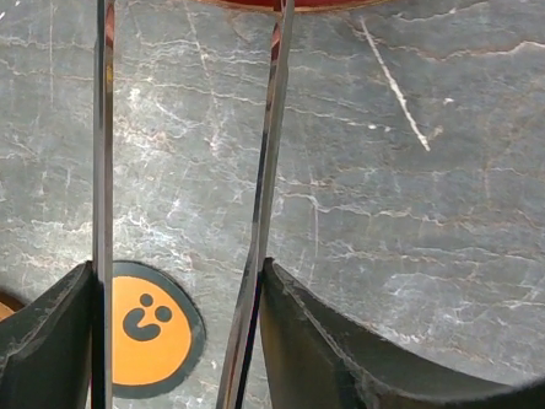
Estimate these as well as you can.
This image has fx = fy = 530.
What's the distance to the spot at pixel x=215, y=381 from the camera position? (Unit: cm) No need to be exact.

29

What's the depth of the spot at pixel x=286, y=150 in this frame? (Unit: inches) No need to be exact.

11

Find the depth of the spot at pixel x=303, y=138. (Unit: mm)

269

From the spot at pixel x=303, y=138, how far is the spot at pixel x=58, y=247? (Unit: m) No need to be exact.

0.15

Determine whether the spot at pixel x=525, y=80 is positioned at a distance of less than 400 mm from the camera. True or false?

true

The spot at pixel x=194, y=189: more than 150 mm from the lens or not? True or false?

true

